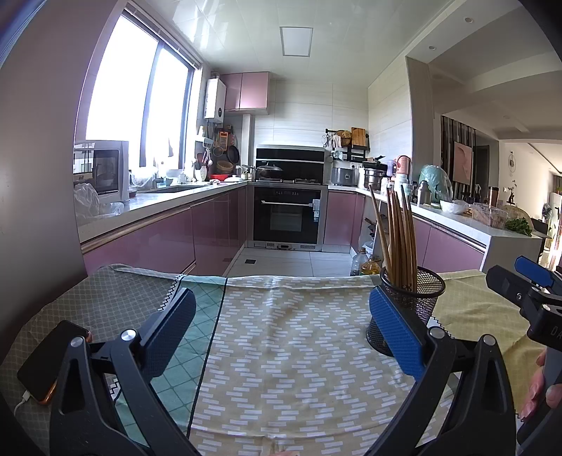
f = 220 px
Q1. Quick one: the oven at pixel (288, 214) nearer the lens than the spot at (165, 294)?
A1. nope

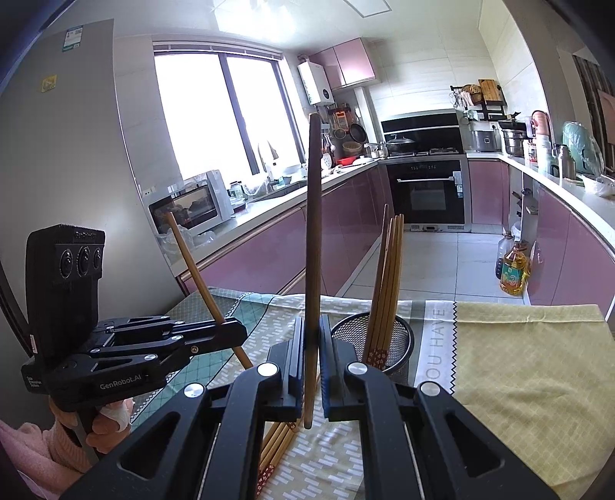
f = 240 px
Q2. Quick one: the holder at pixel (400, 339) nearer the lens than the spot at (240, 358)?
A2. nope

